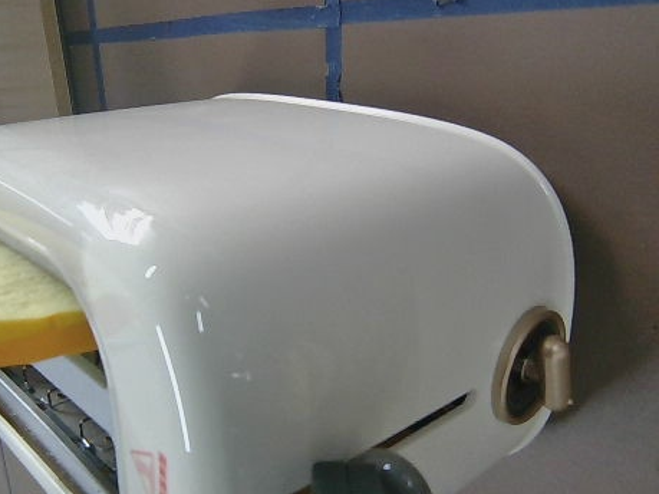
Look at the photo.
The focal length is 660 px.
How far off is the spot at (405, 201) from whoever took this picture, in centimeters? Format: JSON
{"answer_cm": 19.1}
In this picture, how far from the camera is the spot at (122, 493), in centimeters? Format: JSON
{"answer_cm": 18.0}
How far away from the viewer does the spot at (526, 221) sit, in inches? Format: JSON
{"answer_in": 8.6}
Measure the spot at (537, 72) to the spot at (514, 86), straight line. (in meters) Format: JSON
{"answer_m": 0.010}
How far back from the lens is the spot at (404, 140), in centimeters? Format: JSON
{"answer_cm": 22.7}
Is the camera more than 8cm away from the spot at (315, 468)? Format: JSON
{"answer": true}
